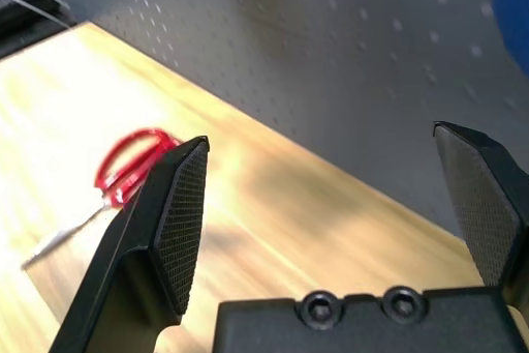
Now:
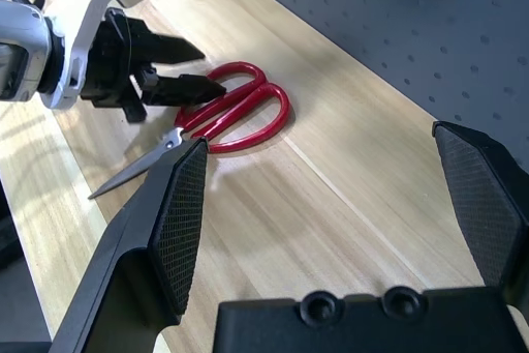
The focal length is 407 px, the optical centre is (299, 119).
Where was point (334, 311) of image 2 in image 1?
on the gripper
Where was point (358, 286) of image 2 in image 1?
hidden
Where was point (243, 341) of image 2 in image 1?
on the gripper
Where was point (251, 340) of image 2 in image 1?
on the gripper
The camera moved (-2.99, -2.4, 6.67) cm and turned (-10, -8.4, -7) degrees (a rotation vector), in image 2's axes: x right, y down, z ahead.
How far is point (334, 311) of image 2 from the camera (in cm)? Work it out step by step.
In image 1: it moves with the camera, so can't triangulate
Depth by eye ≈ 6.1 cm
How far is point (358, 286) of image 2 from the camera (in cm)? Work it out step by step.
In image 1: hidden, so can't triangulate
Depth by eye ≈ 24.3 cm
